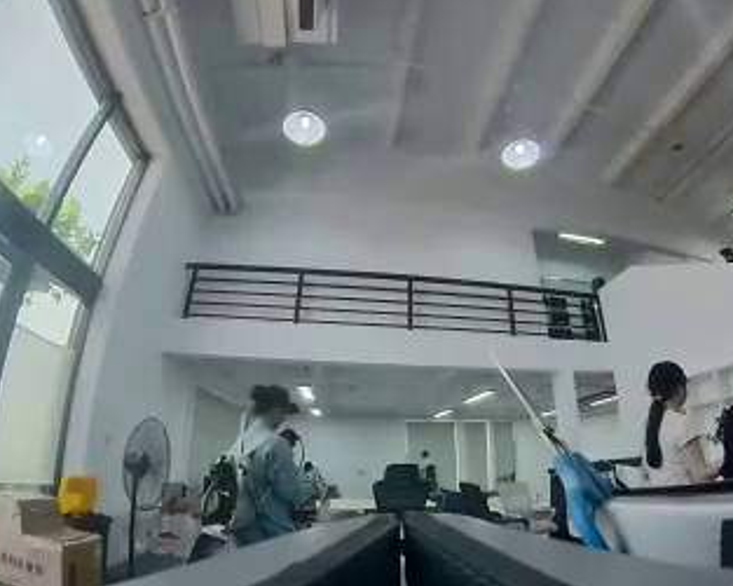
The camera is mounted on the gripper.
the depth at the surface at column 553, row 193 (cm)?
565.2 cm.
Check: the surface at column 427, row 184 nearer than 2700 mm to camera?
No.
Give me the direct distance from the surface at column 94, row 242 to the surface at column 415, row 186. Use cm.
439.7 cm.
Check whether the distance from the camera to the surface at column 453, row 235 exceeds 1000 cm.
No.
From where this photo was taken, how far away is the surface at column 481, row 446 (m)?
6.728 m.
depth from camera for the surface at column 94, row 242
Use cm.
334.2 cm.
